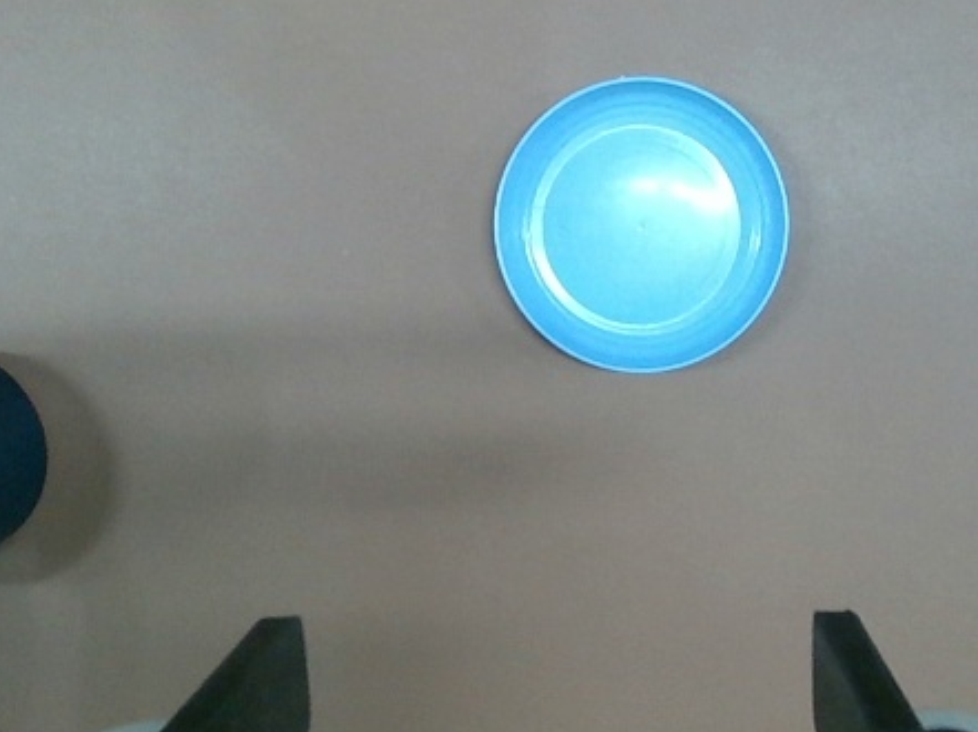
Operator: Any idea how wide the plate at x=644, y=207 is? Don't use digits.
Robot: twenty centimetres
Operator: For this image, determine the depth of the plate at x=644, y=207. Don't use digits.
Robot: fifty-nine centimetres
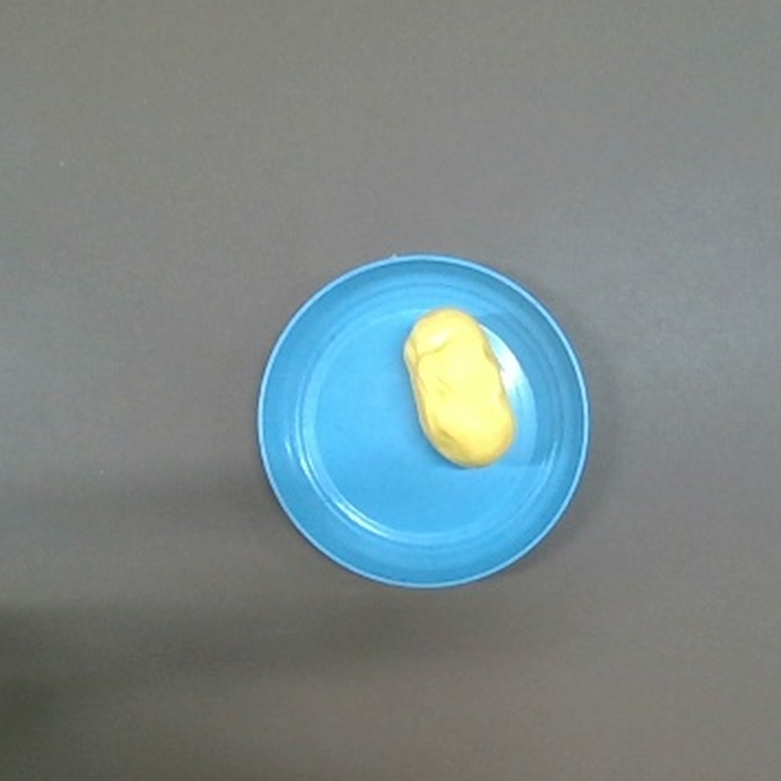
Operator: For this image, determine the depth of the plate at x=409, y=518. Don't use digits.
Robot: fifty-three centimetres
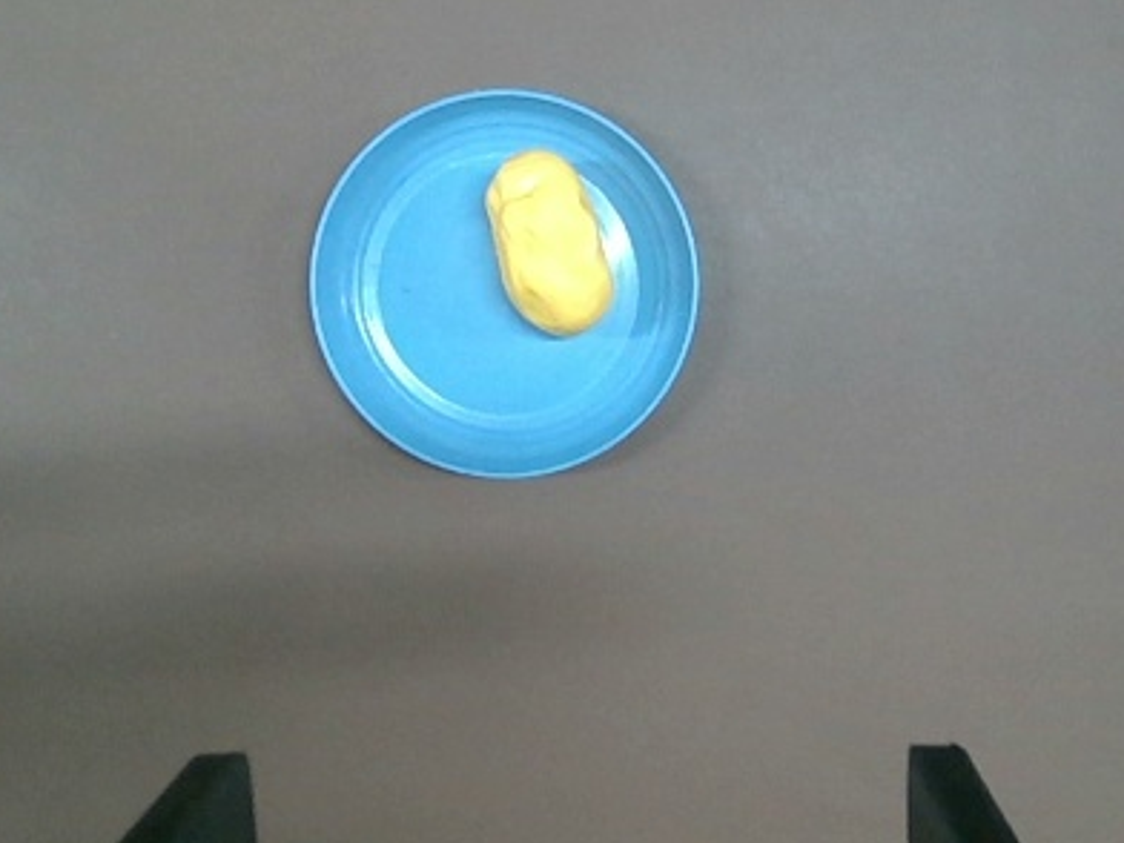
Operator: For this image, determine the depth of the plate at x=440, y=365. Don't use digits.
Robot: fifty-eight centimetres
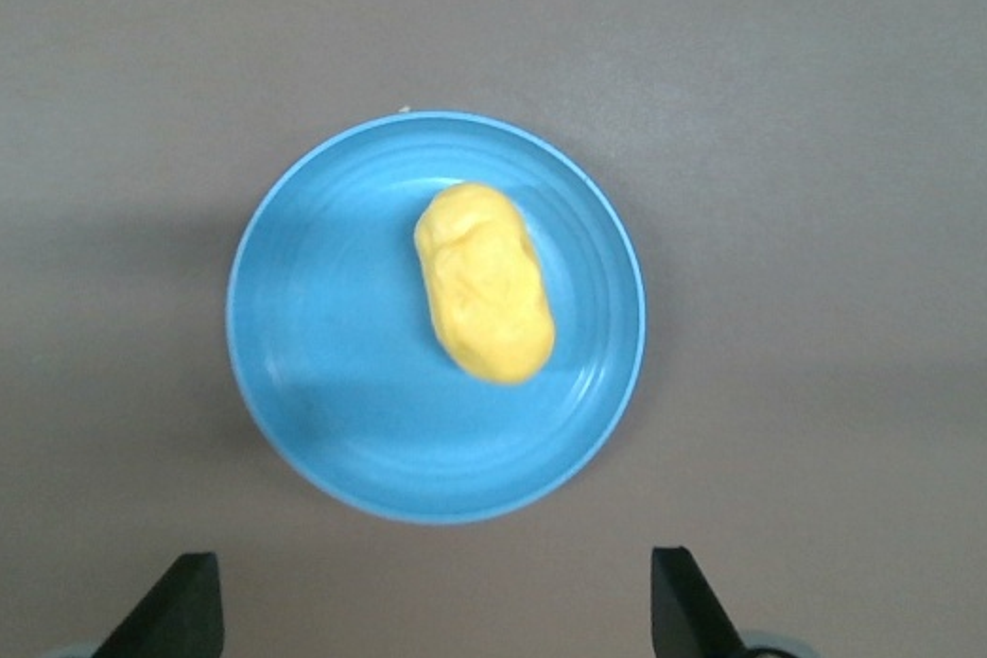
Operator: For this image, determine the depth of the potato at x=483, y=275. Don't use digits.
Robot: thirty-one centimetres
